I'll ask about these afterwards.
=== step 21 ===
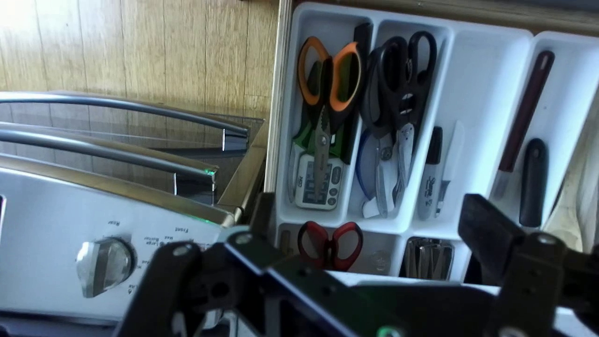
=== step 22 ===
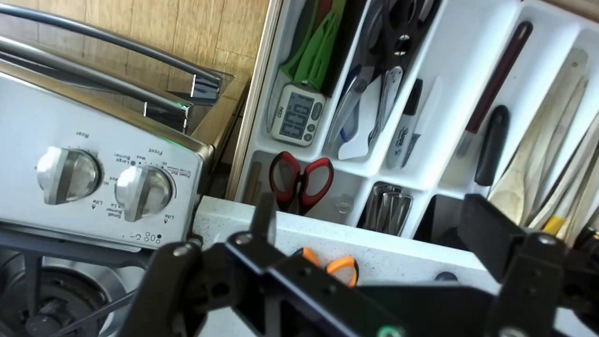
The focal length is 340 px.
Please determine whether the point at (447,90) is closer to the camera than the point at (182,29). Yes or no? Yes
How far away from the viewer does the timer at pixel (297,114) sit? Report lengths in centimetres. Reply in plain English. 48.8 centimeters.
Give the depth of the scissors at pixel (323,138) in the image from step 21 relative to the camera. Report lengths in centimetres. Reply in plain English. The camera is 45.4 centimeters from the scissors at pixel (323,138) in the image from step 21.
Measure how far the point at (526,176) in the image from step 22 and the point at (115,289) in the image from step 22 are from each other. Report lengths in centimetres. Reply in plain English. That's roughly 61.4 centimeters.
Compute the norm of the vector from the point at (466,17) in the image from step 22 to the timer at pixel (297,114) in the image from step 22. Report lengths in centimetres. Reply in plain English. 25.9 centimeters or so.
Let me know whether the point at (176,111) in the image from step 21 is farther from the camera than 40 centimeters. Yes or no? Yes
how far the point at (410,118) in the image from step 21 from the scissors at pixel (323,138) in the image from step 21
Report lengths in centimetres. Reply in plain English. 11.3 centimeters or so.
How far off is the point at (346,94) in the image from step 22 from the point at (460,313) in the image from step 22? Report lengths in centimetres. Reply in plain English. Straight line: 41.0 centimeters.
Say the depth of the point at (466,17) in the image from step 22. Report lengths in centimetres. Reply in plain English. Close to 45.6 centimeters.
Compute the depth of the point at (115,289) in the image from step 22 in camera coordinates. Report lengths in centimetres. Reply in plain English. 41.9 centimeters from the camera.
